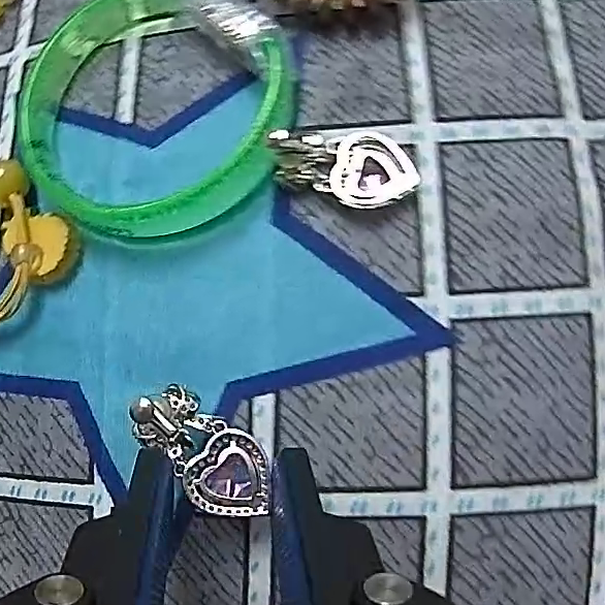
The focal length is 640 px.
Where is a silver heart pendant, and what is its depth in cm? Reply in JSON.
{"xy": [375, 172], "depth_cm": 14.1}
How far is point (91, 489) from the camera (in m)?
0.149
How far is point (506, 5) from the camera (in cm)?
14.2
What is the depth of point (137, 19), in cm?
17.1
